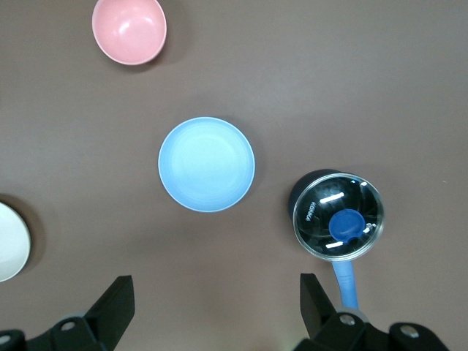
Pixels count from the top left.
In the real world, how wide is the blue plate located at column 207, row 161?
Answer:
0.20 m
